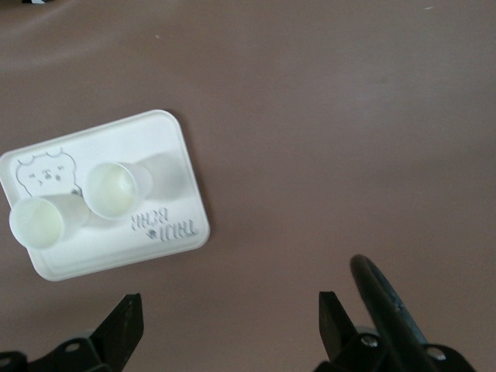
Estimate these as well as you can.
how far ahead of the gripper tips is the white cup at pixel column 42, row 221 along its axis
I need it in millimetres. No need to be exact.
261 millimeters.

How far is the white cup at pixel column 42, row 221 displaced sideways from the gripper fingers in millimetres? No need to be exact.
Left 282 millimeters.

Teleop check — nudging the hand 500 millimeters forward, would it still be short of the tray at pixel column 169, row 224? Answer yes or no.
No.

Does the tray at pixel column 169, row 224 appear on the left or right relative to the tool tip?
Left.

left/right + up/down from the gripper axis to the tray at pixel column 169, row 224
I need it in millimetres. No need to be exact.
Left 116 millimeters, then down 37 millimeters.

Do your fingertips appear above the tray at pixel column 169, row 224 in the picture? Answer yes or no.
No.

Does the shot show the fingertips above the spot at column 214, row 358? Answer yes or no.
Yes.

